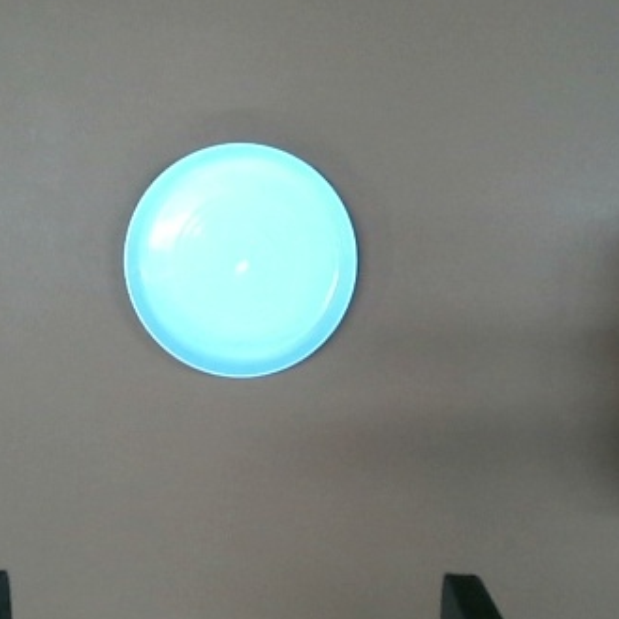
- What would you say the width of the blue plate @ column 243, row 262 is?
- about 18.9 centimeters
